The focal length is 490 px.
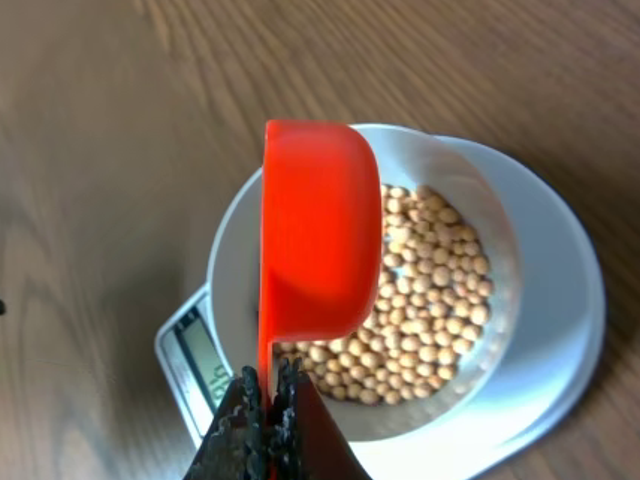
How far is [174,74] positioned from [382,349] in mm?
277

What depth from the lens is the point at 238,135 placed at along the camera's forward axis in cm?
32.7

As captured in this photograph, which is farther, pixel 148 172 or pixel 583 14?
pixel 148 172

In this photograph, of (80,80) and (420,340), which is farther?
(80,80)

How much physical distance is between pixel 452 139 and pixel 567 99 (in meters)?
0.068

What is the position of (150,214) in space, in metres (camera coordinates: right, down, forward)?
(-0.124, -0.019, 0.343)

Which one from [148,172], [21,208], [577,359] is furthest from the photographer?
[21,208]

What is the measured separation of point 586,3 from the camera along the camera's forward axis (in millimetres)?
257

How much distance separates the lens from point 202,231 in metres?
0.320

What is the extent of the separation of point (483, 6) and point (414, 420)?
22.6 cm

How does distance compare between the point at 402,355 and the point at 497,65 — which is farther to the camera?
the point at 497,65

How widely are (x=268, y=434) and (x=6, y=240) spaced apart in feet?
1.419

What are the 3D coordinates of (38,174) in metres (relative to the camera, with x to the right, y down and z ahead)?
(-0.256, -0.060, 0.412)

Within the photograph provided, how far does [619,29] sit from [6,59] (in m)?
0.543

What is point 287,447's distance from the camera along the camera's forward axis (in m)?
0.070

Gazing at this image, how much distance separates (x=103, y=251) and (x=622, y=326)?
0.321 m

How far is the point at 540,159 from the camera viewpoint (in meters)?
0.248

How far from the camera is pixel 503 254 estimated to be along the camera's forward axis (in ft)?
0.594

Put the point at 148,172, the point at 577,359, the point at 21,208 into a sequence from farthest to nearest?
the point at 21,208
the point at 148,172
the point at 577,359

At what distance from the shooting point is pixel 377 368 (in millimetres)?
205

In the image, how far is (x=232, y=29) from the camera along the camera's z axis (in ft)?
1.163

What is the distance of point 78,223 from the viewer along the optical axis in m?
0.373

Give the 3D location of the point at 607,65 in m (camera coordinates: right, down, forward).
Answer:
(0.134, -0.082, 0.247)
